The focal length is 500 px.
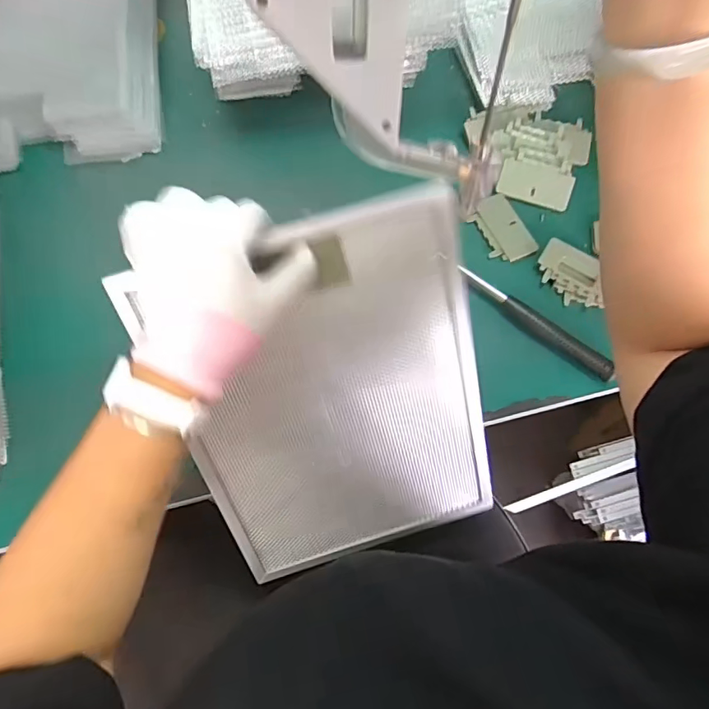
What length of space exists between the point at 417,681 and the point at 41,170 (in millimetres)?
644

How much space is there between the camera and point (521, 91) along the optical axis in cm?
63.1

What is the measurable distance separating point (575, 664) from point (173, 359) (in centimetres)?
27.6

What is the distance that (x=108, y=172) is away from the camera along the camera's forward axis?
0.592m

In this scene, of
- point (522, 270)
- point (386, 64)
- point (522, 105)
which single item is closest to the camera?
point (386, 64)

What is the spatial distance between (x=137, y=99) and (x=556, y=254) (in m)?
0.505

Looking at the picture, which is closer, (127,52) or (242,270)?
(242,270)

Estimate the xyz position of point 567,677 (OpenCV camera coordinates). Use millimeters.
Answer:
(97, 147, 230)

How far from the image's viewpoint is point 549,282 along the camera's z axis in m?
0.563

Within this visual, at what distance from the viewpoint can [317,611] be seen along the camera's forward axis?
11.36 inches

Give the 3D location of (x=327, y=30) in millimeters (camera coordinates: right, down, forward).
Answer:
(-11, -132, 205)

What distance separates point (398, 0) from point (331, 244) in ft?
0.609

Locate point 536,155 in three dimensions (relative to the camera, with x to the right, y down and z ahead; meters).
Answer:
(0.219, -0.239, 0.607)

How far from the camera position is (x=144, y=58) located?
23.37 inches

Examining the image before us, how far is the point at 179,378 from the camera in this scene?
0.322 metres

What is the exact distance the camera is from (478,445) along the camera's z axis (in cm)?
48.8

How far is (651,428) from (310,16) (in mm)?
263

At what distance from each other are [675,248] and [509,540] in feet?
1.601

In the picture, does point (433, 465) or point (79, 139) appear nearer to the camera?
point (433, 465)

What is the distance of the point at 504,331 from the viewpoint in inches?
21.39

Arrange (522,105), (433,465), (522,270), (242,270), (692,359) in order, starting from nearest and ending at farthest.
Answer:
(692,359) → (242,270) → (433,465) → (522,270) → (522,105)

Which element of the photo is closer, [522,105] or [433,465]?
[433,465]

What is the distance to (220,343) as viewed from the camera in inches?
12.84
